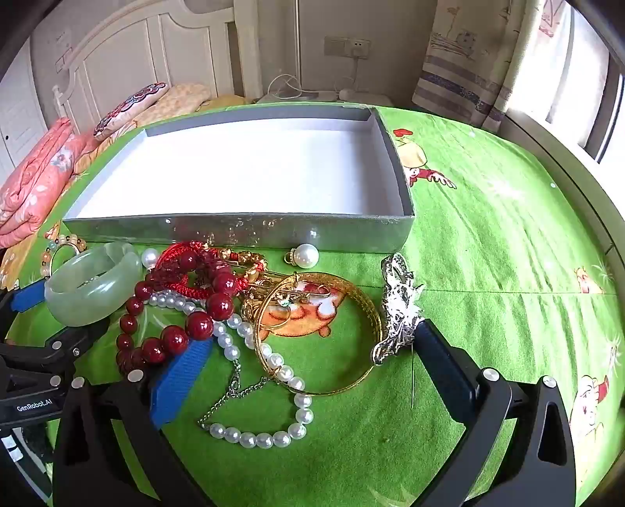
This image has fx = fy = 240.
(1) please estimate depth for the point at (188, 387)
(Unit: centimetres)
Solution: roughly 7.6 centimetres
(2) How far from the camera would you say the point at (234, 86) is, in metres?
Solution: roughly 0.805 metres
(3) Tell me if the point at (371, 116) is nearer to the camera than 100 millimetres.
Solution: no
